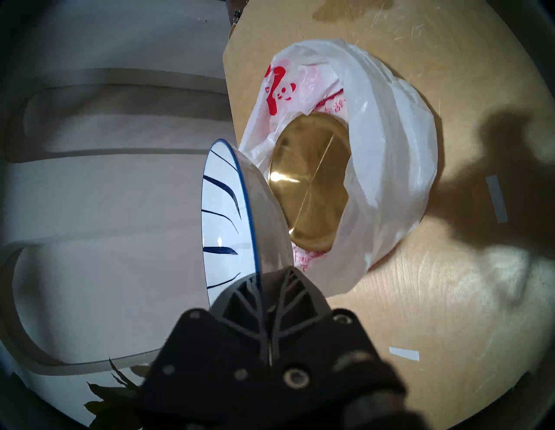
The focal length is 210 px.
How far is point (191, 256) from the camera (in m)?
1.51
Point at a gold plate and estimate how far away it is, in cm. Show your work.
Position in the image: (311, 154)
Edge pixels: (304, 249), (312, 112)
Span in pixels = √((312 - 304)² + (249 - 112)²) = 137 px
True span ≈ 22.1 cm
Distance from the camera = focal length × true span / span in pixels = 210 × 22.1 / 137 = 33.9 cm
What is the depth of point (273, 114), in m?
0.37
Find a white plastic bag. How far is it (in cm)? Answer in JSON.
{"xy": [392, 168], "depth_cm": 15.6}
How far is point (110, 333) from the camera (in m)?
1.13
